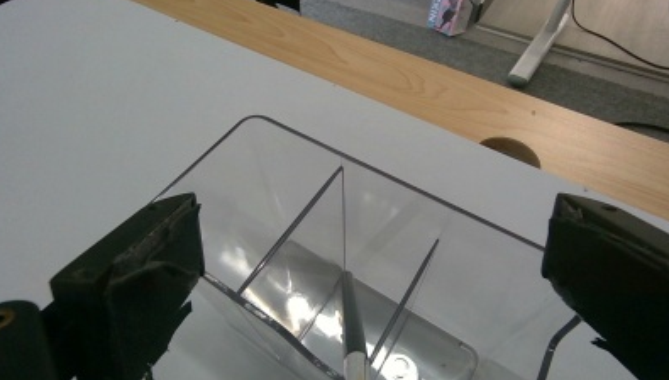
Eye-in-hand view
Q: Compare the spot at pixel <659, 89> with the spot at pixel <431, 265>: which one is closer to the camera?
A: The spot at pixel <431, 265>
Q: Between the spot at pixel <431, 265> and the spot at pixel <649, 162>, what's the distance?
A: 241 millimeters
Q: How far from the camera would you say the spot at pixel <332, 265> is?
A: 206 millimeters
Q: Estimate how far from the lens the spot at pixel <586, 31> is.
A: 1466 millimeters
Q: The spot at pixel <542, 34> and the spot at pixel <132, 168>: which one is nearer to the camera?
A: The spot at pixel <132, 168>
